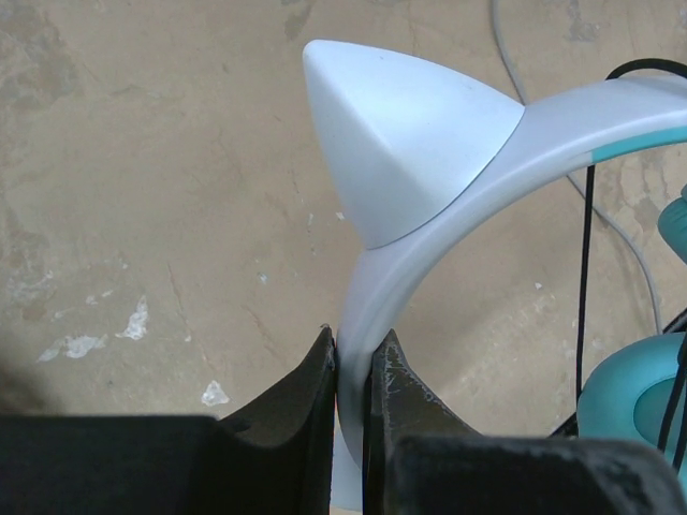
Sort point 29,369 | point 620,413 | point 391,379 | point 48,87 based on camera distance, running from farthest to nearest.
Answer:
point 48,87
point 29,369
point 620,413
point 391,379

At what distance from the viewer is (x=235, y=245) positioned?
33.4cm

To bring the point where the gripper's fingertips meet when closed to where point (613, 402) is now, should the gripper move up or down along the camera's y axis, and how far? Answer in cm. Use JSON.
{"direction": "down", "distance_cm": 3.0}

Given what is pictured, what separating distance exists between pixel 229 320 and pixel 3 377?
0.458 ft

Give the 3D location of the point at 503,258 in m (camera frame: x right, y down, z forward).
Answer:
(0.127, 0.000, 0.354)

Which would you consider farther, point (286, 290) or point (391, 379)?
point (286, 290)

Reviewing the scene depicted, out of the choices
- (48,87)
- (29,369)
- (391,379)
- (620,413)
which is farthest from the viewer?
(48,87)

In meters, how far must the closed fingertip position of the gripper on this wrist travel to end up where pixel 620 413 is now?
0.11

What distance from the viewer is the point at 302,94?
351 mm

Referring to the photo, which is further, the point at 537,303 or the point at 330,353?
the point at 537,303

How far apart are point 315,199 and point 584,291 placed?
22.3 cm

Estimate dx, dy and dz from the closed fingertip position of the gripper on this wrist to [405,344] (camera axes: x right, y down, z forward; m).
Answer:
(0.039, 0.038, 0.190)

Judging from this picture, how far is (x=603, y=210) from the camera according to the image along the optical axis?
36.5 cm

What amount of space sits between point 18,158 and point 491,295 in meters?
0.34

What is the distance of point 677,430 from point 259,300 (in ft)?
0.83

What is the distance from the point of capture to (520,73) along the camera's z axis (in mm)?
374

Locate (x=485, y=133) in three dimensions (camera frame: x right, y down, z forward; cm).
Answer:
(3.0, -2.6, 9.4)

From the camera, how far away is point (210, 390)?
32.1cm

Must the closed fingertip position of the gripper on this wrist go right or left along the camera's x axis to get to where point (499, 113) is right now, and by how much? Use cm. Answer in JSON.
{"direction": "right", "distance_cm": 2.6}

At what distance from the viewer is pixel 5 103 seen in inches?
12.97

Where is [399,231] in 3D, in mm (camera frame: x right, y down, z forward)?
(13, -6, 101)

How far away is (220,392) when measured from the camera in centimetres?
32.2

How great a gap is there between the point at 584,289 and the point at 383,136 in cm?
31.8

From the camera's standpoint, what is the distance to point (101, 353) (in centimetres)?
31.7

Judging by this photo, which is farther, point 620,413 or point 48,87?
point 48,87

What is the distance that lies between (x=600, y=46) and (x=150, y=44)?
0.37m

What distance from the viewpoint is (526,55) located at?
0.38m
